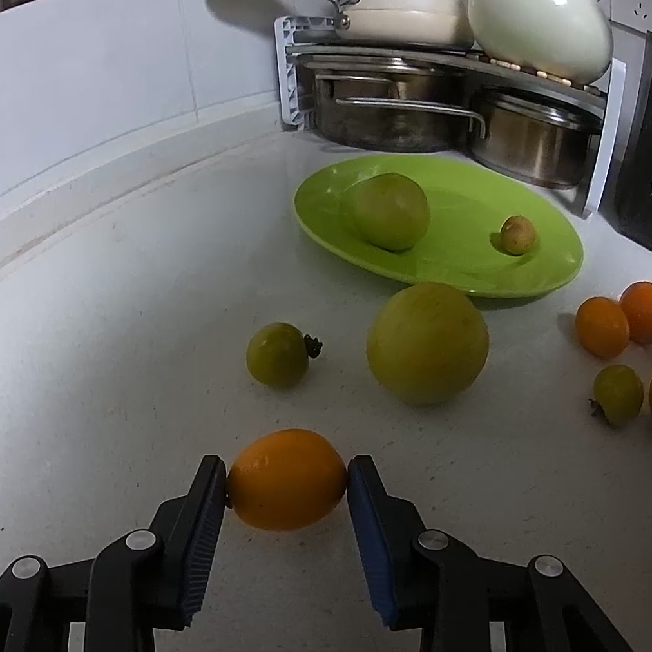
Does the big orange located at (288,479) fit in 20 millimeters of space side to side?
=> Nope
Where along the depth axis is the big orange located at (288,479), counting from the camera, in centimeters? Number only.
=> 10.9
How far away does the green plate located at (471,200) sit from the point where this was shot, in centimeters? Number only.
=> 30.0
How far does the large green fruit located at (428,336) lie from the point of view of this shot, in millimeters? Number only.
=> 141
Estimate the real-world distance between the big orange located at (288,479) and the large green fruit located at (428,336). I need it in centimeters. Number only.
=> 7.5
